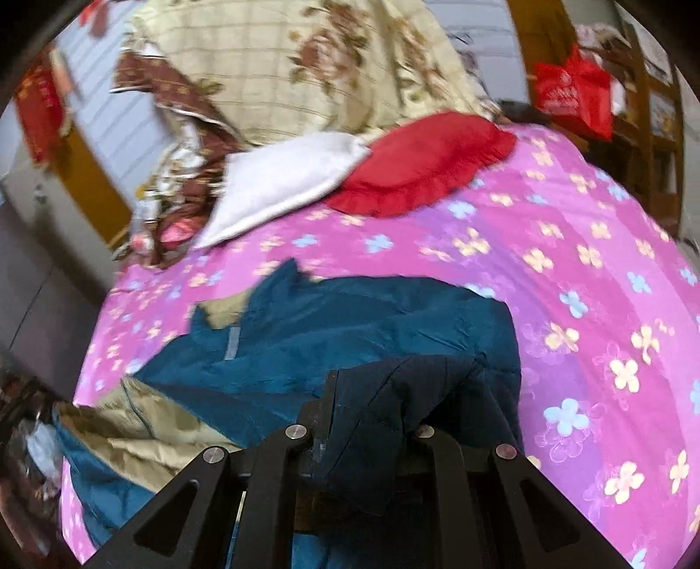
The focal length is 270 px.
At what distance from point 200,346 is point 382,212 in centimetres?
34.0

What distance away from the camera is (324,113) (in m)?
0.630

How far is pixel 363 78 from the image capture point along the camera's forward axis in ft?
1.881

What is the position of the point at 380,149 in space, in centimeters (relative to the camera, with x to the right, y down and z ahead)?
(5.1, -29.1, 42.3)

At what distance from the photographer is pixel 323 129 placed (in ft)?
2.187

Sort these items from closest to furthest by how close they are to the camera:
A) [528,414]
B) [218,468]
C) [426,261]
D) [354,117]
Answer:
[218,468], [528,414], [426,261], [354,117]

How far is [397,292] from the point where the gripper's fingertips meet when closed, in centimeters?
15.7

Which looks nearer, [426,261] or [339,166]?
[426,261]

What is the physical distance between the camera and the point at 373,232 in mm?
395

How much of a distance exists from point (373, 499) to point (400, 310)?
201 mm

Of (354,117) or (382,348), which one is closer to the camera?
(382,348)

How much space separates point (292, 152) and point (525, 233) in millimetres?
523

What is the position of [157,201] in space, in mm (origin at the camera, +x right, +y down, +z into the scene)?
(-649, -361, 671)

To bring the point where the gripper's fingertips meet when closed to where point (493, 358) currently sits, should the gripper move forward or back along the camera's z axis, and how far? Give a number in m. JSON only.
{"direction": "forward", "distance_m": 0.035}

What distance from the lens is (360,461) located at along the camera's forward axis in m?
0.070

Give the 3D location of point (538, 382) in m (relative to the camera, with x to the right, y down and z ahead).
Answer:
(0.164, 0.063, 0.190)

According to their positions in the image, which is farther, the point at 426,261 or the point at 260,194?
the point at 260,194

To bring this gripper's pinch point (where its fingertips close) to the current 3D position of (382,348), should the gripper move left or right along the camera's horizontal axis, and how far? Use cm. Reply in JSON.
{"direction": "right", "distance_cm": 2.3}

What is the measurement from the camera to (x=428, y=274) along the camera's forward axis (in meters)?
0.310

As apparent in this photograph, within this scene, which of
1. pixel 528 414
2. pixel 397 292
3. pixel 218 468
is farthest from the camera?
pixel 397 292

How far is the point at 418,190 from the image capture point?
38.8 centimetres

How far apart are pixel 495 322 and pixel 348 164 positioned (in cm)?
40.6

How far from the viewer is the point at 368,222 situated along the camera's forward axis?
41.5cm

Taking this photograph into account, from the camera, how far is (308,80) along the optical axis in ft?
1.825

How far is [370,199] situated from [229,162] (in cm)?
56.7

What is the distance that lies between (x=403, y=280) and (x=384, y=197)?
0.200m

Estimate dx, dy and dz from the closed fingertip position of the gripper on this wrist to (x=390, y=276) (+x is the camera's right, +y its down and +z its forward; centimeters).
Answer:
(4.0, -7.3, 16.1)
